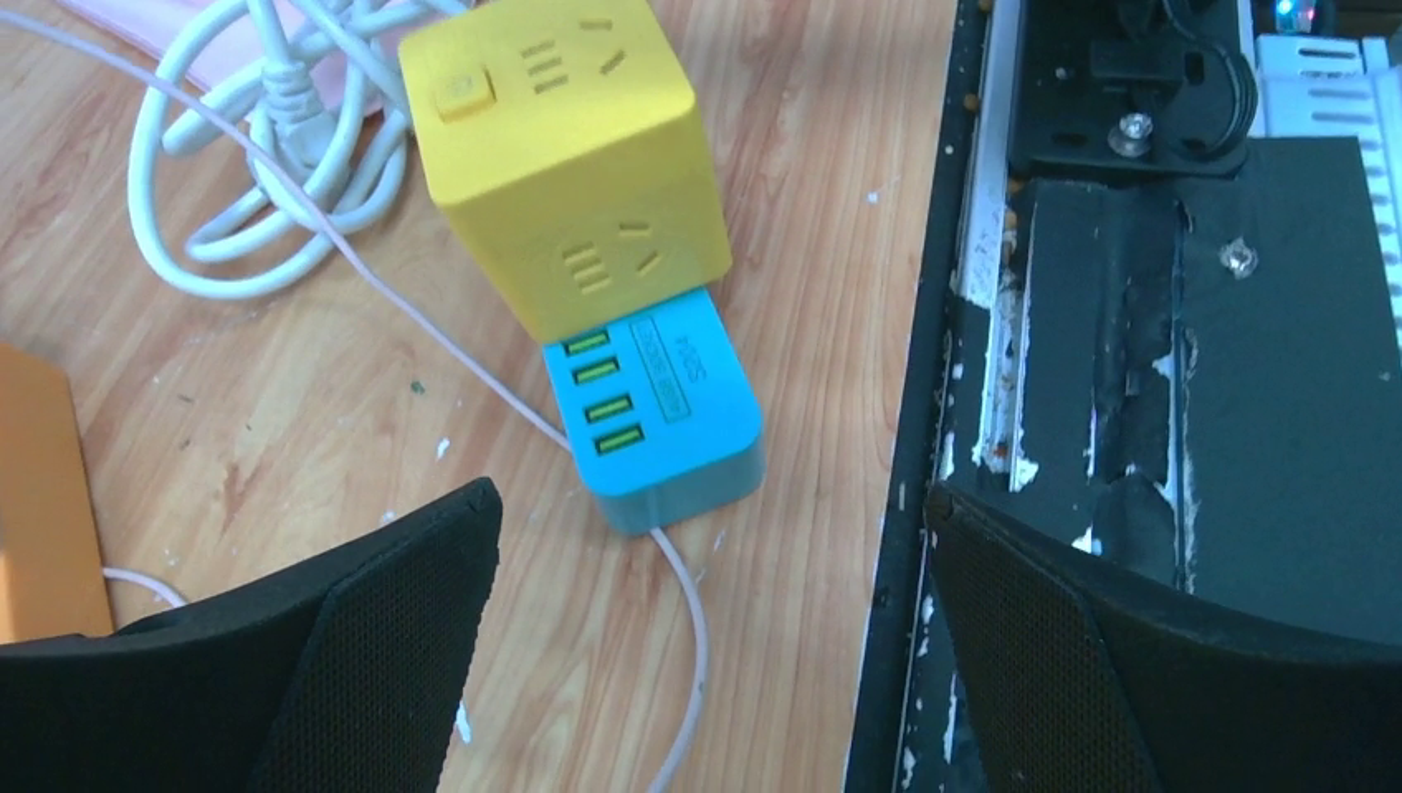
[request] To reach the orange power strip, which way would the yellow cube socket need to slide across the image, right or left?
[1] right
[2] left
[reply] 2
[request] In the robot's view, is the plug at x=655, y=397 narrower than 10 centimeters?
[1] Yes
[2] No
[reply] 1
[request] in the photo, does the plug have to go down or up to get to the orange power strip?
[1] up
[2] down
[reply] 2
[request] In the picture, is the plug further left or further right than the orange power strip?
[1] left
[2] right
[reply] 2
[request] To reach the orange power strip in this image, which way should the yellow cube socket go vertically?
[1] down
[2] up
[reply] 1
